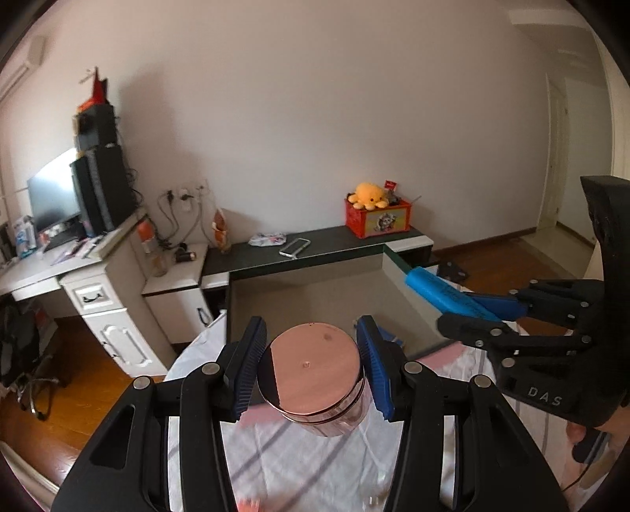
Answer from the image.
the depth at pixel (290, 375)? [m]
0.097 m

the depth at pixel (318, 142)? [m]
1.148 m

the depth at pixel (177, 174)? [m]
1.043 m

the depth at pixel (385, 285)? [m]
0.409 m

